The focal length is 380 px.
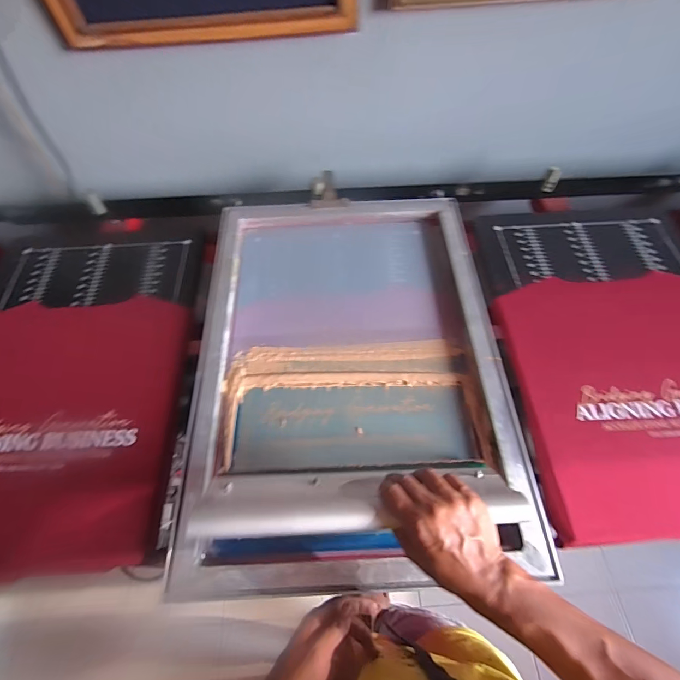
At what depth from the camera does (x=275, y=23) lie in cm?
60.6

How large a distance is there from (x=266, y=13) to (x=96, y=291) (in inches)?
21.75

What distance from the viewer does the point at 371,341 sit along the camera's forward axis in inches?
25.41

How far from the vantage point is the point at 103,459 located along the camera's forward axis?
53.7 cm

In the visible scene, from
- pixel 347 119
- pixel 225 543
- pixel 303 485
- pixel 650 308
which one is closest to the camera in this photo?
pixel 303 485

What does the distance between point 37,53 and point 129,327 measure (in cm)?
45.4

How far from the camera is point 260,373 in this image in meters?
0.60

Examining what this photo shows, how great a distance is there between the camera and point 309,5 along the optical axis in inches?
23.05

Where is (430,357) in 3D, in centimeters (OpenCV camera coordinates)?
(14.7, 2.8, 61.2)

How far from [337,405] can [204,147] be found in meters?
0.71

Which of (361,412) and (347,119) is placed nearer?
(361,412)

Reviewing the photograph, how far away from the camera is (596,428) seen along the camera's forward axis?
1.817ft

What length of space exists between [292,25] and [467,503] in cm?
73.8

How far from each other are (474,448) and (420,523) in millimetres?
217

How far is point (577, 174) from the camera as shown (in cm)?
83.8

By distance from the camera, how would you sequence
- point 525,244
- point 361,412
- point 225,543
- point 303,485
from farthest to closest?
point 525,244 > point 361,412 > point 225,543 > point 303,485

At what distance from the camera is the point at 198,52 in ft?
2.45

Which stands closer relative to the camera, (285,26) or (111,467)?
(111,467)

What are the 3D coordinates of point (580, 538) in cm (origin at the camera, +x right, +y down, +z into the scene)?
(31.1, 25.7, 48.7)

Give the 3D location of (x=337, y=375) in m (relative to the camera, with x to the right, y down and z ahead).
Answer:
(-0.004, 0.056, 0.601)

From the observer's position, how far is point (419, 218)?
2.450 feet

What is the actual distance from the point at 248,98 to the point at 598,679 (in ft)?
3.49

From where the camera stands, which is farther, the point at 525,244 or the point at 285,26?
the point at 525,244
